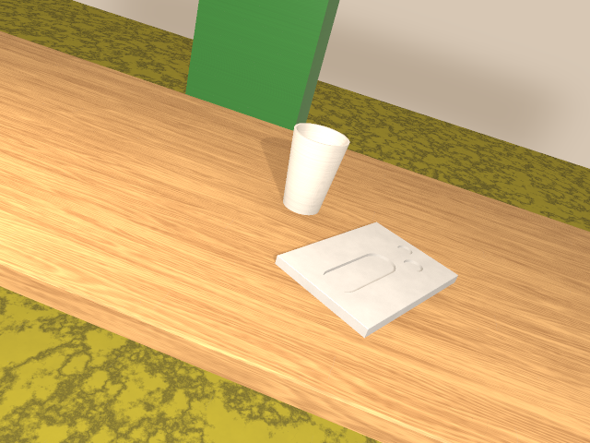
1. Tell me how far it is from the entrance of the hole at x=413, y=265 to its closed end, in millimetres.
4mm
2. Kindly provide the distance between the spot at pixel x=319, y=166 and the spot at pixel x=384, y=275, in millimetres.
160mm
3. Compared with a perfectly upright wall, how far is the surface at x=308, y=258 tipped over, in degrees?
90°
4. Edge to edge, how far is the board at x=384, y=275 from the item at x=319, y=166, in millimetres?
61mm
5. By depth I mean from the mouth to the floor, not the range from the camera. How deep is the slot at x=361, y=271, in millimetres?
4mm
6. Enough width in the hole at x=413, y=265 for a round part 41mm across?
No
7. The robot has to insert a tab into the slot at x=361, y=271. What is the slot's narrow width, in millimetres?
40mm
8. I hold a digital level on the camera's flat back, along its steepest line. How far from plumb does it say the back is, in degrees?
28°
